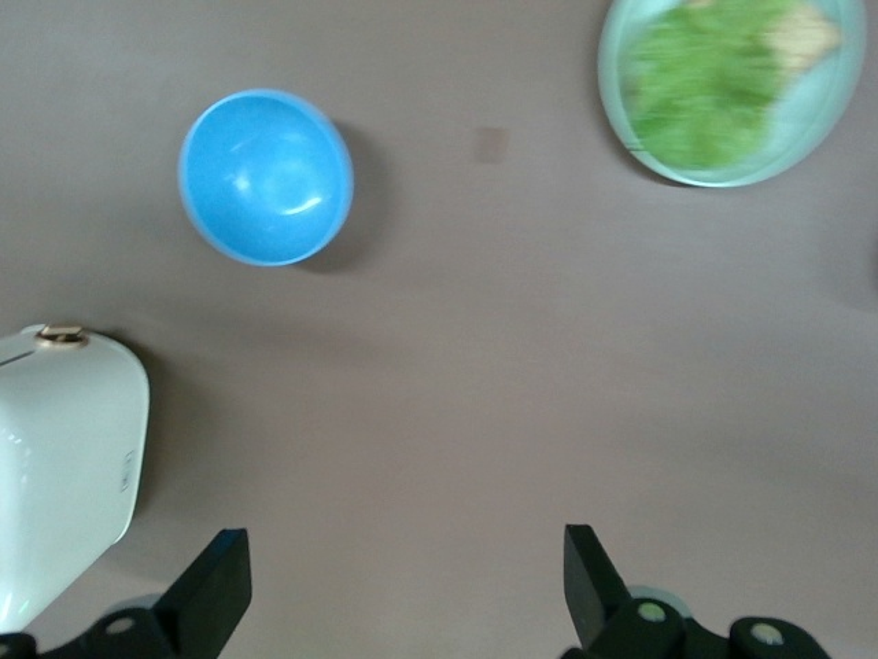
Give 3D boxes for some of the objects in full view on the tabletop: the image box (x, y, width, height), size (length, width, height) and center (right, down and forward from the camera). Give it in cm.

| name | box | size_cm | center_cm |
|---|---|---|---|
| blue bowl | [178, 89, 176, 177] | [13.4, 13.3, 5.2] | [-13.9, -12.6, 44.9] |

